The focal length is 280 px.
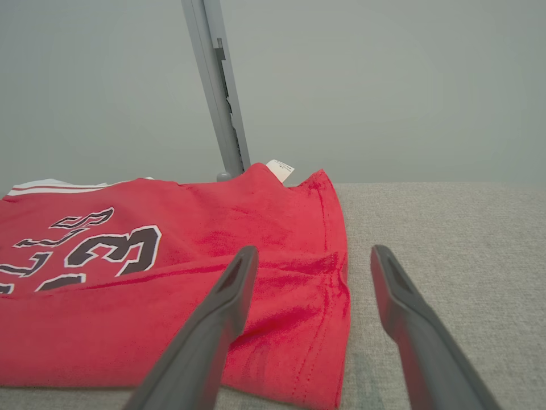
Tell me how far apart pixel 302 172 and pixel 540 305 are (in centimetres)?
51.3

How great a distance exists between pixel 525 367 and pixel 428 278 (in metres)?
0.067

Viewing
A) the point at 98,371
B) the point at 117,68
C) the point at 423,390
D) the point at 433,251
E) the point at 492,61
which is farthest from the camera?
the point at 117,68

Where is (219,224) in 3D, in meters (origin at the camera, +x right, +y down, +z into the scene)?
(-0.045, 0.016, 0.244)

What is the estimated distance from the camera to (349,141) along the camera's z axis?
0.570m

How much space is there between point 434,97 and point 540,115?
197 millimetres

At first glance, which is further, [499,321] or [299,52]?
[299,52]

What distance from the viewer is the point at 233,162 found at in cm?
67.3

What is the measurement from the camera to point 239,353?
13.2 cm

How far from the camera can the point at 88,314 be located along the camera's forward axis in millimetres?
159

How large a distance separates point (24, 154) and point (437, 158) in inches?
38.37

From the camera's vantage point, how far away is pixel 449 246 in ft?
0.638

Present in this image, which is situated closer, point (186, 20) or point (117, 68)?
point (186, 20)

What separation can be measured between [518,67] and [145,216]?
1.970 feet

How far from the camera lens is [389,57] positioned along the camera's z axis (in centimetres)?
48.2

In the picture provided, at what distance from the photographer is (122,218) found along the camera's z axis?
264 millimetres

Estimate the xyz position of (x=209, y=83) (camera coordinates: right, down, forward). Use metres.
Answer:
(-0.123, -0.239, 0.594)

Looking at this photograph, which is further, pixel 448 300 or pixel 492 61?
pixel 492 61

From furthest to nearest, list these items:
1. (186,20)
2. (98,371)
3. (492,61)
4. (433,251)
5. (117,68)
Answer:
(117,68), (186,20), (492,61), (433,251), (98,371)

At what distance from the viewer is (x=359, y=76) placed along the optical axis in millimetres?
510

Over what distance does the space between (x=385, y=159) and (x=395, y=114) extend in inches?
3.55

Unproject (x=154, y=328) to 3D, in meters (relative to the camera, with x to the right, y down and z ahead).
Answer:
(-0.059, 0.062, 0.144)

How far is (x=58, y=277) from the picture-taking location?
8.07 inches
